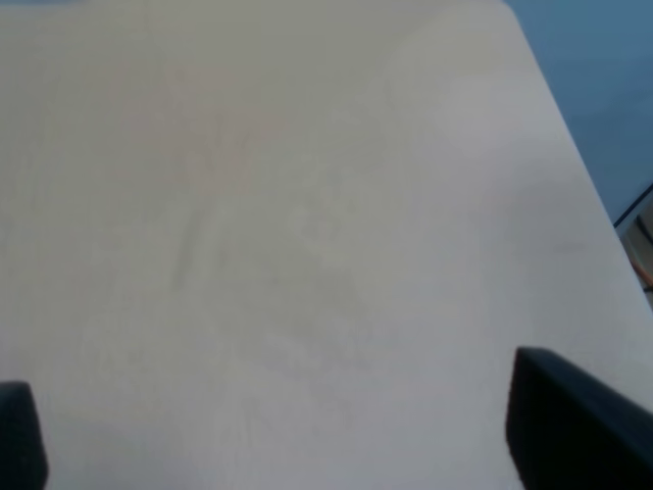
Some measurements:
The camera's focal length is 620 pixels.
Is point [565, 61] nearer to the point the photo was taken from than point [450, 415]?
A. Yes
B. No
B. No
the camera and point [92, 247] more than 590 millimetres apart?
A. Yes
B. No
B. No
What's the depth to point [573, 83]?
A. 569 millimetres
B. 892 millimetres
B. 892 millimetres
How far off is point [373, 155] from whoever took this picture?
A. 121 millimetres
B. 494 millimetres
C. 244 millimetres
B. 494 millimetres
